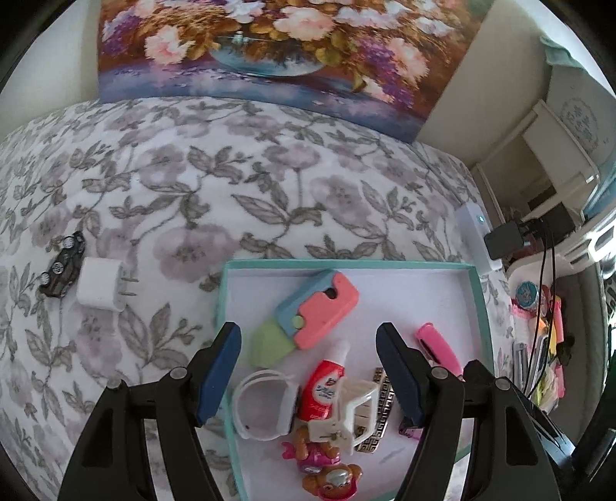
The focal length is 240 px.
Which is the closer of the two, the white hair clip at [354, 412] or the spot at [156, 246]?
white hair clip at [354, 412]
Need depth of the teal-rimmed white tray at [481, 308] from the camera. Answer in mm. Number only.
231
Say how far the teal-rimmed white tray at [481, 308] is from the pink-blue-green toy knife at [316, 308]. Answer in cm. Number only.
21.7
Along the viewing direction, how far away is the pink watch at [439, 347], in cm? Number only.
17.5
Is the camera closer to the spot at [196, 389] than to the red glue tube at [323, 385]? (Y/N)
Y
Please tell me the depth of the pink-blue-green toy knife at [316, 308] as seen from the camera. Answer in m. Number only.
0.180
